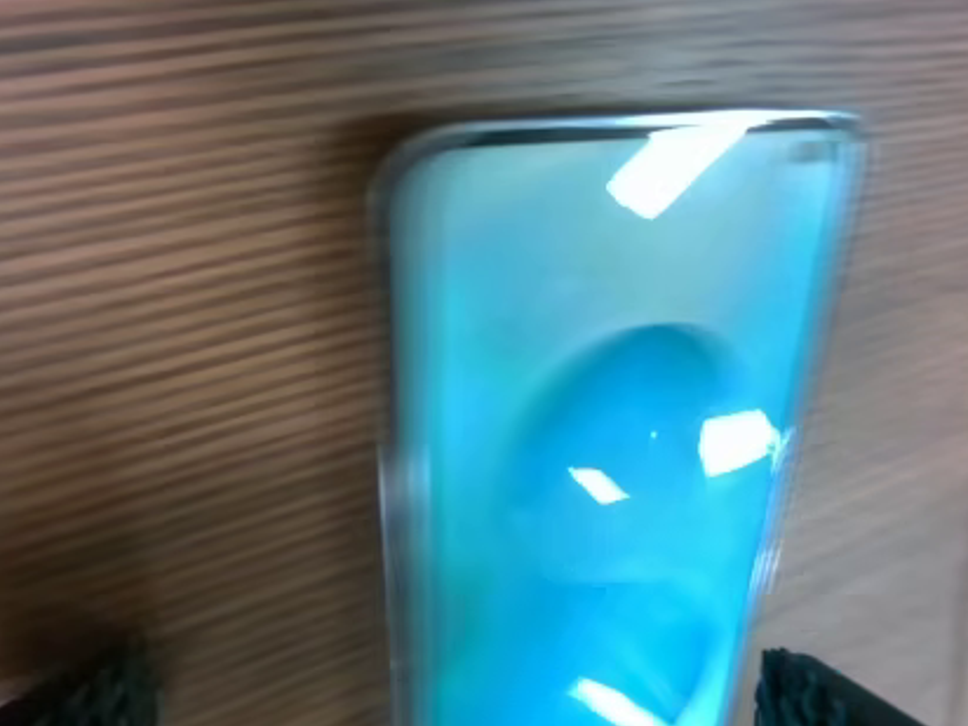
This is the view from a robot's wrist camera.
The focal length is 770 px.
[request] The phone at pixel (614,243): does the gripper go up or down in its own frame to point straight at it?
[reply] up
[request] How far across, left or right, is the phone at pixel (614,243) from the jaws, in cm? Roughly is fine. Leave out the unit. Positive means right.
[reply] 2
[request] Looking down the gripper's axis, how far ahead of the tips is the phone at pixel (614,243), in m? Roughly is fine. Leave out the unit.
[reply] 0.02
